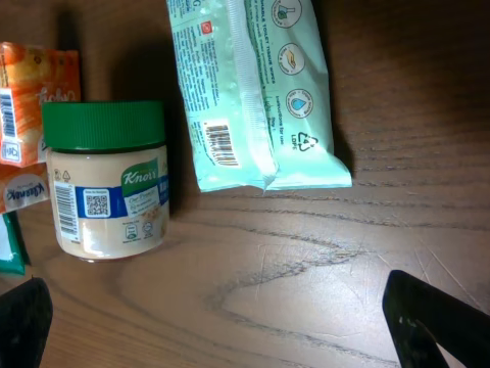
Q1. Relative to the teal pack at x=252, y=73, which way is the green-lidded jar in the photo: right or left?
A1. Left

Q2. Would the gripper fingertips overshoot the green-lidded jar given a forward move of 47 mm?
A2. No

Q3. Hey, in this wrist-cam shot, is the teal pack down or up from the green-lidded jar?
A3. Up

